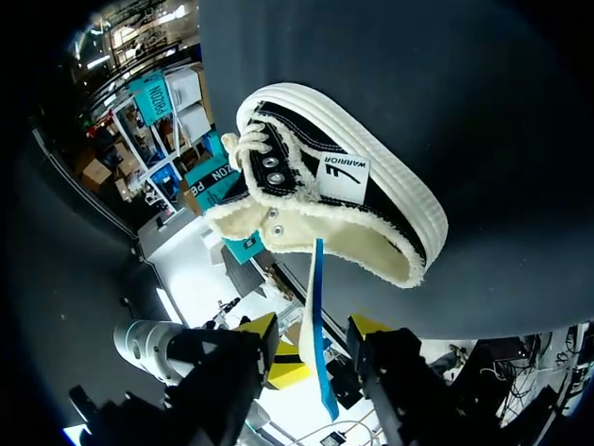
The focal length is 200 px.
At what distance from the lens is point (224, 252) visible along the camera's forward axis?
9.062 feet

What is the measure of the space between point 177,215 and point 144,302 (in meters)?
1.485

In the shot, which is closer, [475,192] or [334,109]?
[475,192]

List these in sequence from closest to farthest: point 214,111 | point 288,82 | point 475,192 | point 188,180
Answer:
point 475,192 < point 288,82 < point 214,111 < point 188,180

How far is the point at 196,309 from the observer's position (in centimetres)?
249.9

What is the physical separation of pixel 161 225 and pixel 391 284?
3219 millimetres

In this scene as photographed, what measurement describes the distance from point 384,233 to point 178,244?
3.244 m

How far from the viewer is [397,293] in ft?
0.790

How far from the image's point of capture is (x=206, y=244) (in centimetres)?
271.0

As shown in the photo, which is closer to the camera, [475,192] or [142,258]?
[475,192]

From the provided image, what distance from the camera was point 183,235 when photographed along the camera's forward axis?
2753mm

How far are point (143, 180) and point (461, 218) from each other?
275.7cm

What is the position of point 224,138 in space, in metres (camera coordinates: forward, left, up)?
(0.194, 0.080, 0.093)

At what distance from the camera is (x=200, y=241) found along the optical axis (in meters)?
2.794

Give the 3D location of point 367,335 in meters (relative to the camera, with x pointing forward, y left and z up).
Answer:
(0.072, -0.031, -0.049)

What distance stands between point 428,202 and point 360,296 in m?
0.285

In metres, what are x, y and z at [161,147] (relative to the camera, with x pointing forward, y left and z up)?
(1.753, 1.551, 0.878)

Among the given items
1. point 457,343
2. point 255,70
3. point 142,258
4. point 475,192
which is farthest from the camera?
point 142,258

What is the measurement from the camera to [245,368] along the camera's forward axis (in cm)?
5.8

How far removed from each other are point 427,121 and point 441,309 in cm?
20.5

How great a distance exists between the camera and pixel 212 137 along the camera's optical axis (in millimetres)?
1377

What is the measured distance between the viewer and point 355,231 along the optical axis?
6.73 inches

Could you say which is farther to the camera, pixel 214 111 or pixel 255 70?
pixel 214 111
